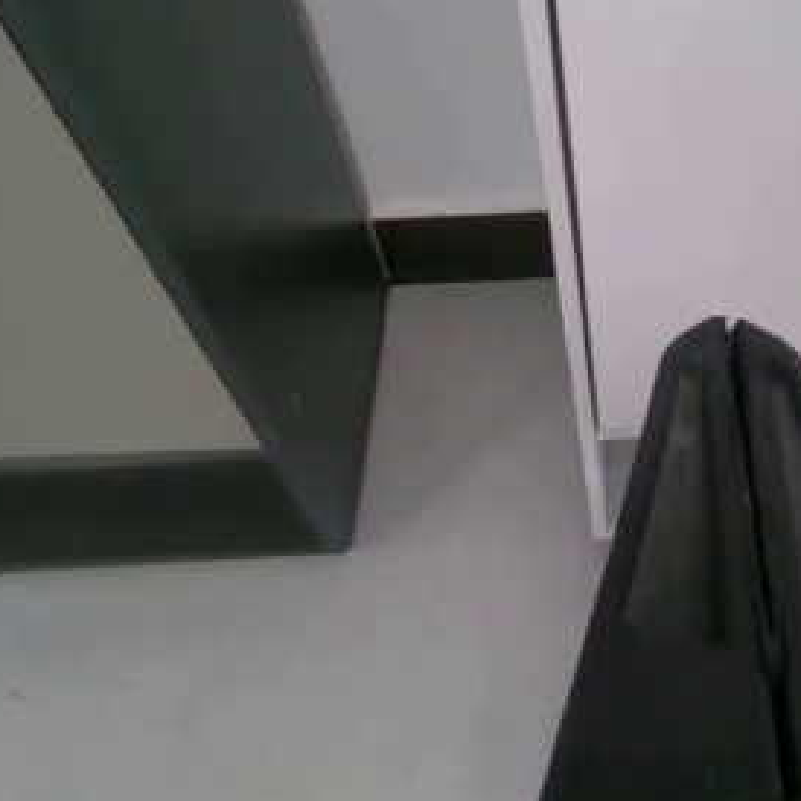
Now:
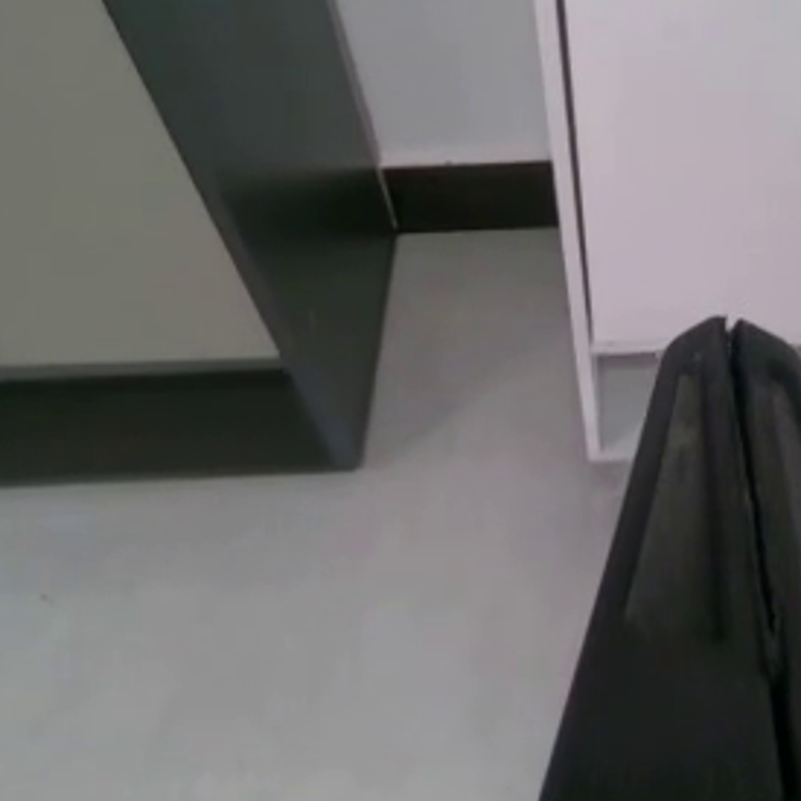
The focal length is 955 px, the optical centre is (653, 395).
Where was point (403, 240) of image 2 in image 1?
[395, 291]
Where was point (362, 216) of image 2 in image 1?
[352, 266]
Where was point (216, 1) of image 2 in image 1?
[181, 76]
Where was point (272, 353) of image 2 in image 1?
[250, 441]
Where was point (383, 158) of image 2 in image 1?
[372, 210]
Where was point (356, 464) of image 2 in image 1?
[346, 544]
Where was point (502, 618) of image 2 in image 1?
[504, 716]
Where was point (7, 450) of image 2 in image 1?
out of view
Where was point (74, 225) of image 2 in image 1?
[30, 323]
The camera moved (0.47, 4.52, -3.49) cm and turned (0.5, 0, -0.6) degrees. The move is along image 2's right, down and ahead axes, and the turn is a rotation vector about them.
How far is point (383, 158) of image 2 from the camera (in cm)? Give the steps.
Same point in image 1: (372, 210)
Lens distortion: small
With the camera's turn undone = (372, 210) rotated by (-0.5, 0, 0.6) degrees = (374, 216)
Shift in y = 216 - 158 = 58 px
Pixels from centre = 216 - 395 = -179 px
Depth = (focal length * move down - pixels from centre * move ahead) / shift = (955 * 4.52 - (-179) * (-3.49)) / 58 = (4316.6 - 624.71) / 58 = 3691.89 / 58 = 63.7 cm
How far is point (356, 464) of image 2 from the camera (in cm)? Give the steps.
Same point in image 1: (346, 544)
Lens distortion: small
With the camera's turn undone = (346, 544) rotated by (-0.5, 0, 0.6) degrees = (344, 549)
Shift in y = 549 - 464 = 85 px
Pixels from centre = 549 - 395 = 154 px
Depth = (focal length * move down - pixels from centre * move ahead) / shift = (955 * 4.52 - 154 * (-3.49)) / 85 = (4316.6 - (-537.46)) / 85 = 4854.06 / 85 = 57.1 cm
